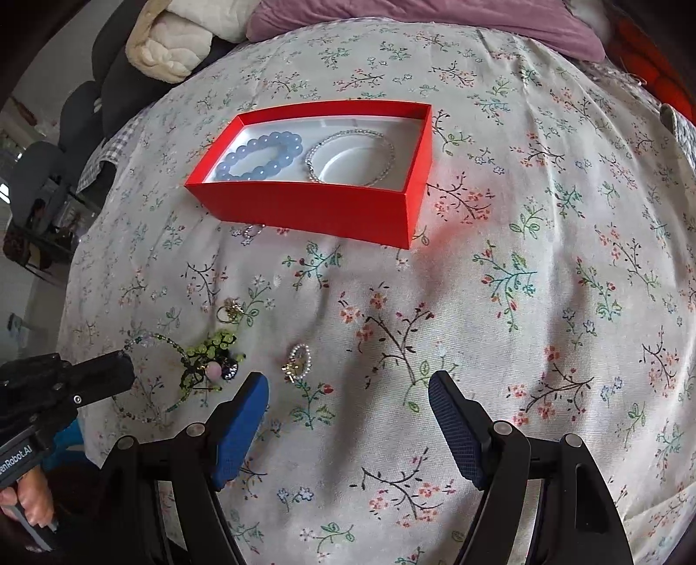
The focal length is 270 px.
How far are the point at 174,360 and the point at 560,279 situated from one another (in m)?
0.301

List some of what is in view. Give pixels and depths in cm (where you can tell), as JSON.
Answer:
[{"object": "pearl ring", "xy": [298, 358]}, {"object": "green bead charm", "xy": [213, 352], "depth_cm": 18.2}, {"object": "thin beaded bracelet", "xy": [152, 337]}, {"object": "red box", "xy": [313, 208], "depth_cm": 16.1}, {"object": "quilt", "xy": [522, 304], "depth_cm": 14.1}, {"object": "thin silver bracelet", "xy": [348, 157]}]

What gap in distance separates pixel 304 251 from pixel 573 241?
0.206 metres

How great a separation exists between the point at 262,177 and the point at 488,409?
216 mm

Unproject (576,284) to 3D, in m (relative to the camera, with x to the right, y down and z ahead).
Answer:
(0.156, -0.015, 0.135)

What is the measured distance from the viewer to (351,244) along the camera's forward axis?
184 mm

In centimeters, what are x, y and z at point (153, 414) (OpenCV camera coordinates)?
(-16.9, 9.4, 17.2)

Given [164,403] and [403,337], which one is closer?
[403,337]

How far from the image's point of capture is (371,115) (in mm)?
166

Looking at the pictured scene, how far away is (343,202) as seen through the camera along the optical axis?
5.70 inches

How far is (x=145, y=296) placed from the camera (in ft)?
0.705

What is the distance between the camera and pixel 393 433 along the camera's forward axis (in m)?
0.134

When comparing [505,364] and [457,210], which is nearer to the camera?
[505,364]

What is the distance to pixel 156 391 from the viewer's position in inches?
7.03

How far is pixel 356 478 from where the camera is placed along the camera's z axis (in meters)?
0.128

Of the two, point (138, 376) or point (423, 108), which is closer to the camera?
point (423, 108)

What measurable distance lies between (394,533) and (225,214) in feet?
0.890

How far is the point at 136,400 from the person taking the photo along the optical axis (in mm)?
180
